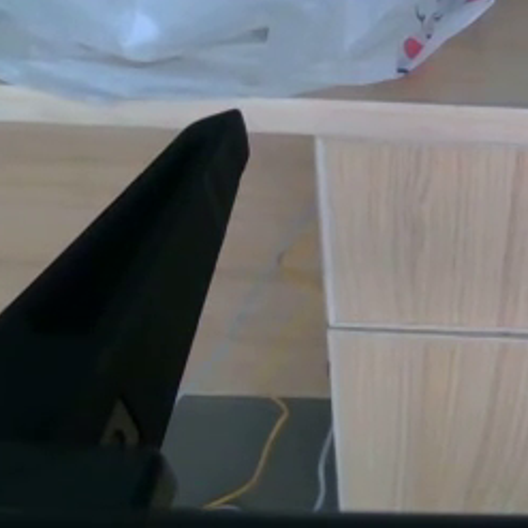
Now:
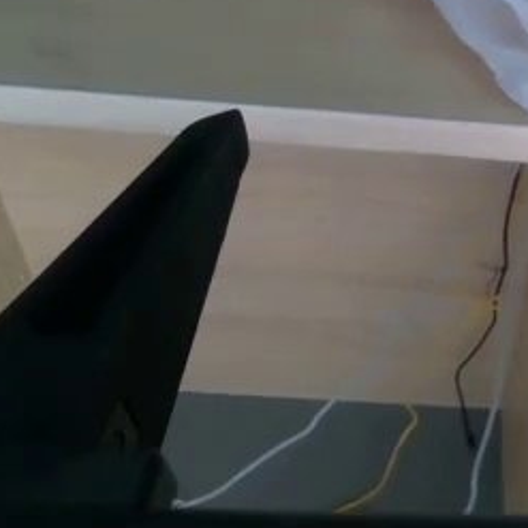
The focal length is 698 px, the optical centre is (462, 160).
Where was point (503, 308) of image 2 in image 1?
hidden
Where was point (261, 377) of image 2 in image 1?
hidden
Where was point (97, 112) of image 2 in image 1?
out of view
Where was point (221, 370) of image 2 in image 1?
hidden
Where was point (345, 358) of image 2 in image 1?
[217, 352]
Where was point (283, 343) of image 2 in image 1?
hidden
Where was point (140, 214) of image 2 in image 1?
on the gripper
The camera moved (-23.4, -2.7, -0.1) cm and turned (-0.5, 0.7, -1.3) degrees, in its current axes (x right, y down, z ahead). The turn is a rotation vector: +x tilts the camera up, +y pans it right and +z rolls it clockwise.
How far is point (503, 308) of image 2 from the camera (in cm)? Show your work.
Match in image 1: hidden, so can't triangulate
Depth ≈ 102.9 cm
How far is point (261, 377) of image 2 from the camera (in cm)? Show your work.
Match in image 1: hidden, so can't triangulate
Depth ≈ 119.7 cm
